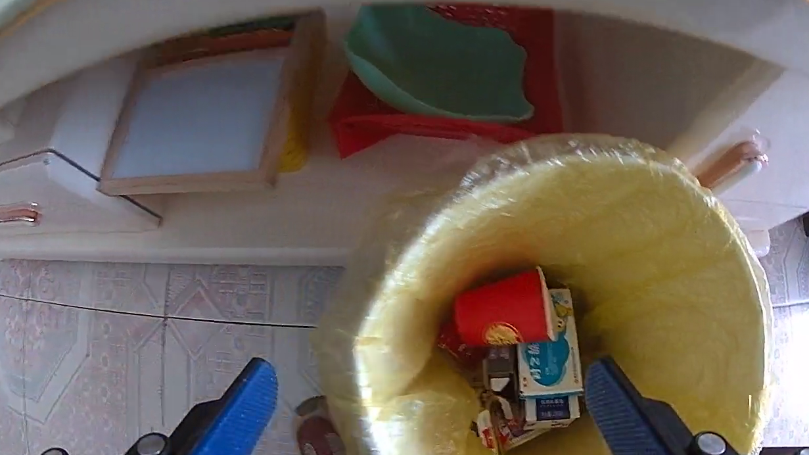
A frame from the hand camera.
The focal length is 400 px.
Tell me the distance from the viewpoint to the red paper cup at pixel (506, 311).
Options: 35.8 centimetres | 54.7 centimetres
35.8 centimetres
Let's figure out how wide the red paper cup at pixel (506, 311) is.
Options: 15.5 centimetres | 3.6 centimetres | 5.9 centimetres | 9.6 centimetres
5.9 centimetres
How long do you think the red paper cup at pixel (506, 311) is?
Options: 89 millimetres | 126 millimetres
89 millimetres
